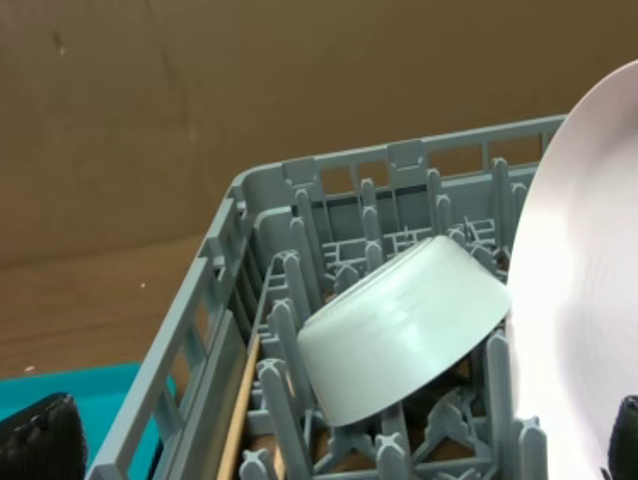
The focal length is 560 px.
How far to go forward till I'm level with the small white bowl seen at [396, 328]? In centimeters, please. Spell it out. Thirteen centimetres
right of the claw: the small white bowl seen at [396, 328]? (Y/N) Y
